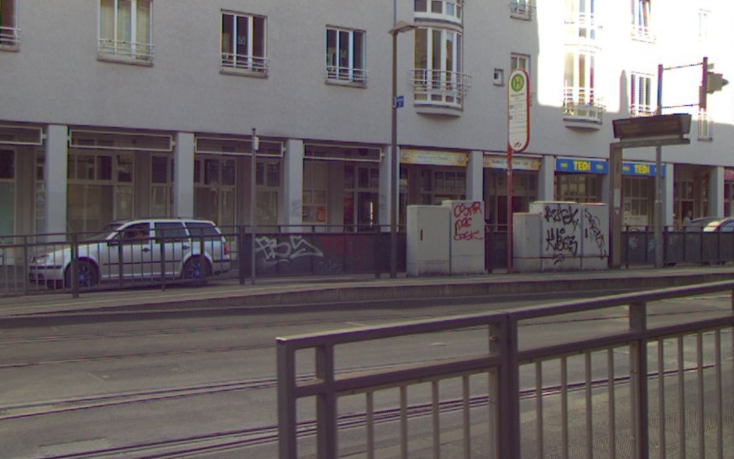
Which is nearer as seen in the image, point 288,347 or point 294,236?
point 288,347

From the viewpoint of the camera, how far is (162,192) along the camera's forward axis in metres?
23.4

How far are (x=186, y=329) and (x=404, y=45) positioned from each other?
16508 mm

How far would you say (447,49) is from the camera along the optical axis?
1014 inches

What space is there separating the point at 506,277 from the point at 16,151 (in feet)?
44.2

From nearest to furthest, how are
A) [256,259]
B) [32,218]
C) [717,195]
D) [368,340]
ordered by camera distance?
[368,340] < [256,259] < [32,218] < [717,195]

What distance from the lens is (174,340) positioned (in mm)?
9226

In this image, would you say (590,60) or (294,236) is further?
(590,60)

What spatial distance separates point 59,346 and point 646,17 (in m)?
28.5

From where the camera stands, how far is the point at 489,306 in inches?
495

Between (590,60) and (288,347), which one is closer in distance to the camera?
(288,347)

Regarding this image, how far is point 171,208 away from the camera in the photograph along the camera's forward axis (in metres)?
20.7

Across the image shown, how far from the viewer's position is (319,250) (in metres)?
14.7

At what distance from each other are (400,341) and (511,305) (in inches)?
151

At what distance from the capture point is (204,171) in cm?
2525

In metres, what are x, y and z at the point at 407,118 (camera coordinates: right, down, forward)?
(1.18, -3.21, 25.06)

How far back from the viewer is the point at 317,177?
2687 cm

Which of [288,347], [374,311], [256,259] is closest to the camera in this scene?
[288,347]

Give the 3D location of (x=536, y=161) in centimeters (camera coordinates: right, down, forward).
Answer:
(566, -220, 2875)

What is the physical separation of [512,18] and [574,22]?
2.89 m

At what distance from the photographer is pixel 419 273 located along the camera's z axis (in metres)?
14.1

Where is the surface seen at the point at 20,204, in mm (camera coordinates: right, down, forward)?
(-9144, -621, 20989)

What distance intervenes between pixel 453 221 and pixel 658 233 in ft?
23.3
